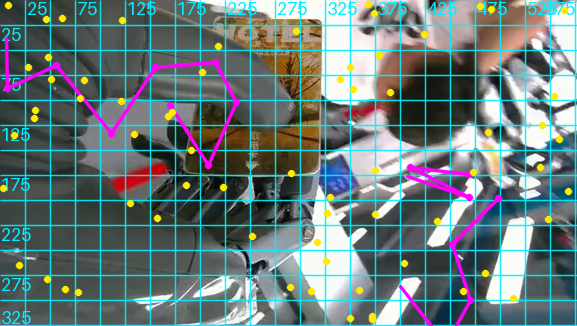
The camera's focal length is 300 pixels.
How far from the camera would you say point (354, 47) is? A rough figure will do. 67 centimeters
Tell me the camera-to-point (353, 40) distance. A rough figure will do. 66 centimeters
